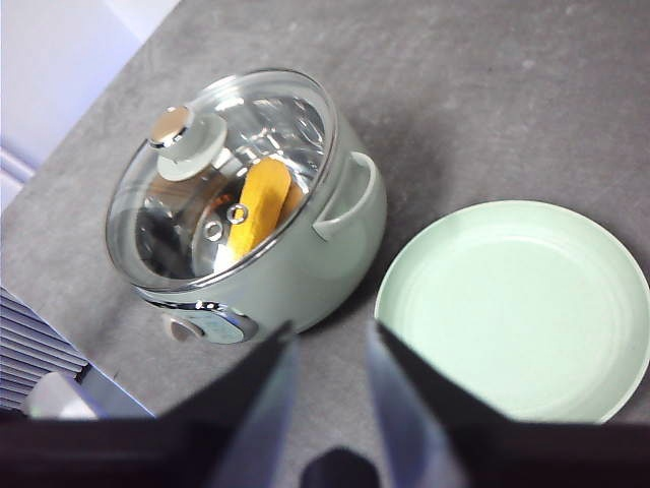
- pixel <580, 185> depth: 40.2 cm
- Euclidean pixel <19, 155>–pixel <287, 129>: 91.1 cm
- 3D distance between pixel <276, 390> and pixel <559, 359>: 29.9 cm
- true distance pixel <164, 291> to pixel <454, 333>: 24.0 cm
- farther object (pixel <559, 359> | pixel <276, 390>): Pixel <559, 359>
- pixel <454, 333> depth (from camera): 38.1 cm
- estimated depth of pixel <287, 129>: 48.8 cm
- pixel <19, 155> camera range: 107.9 cm
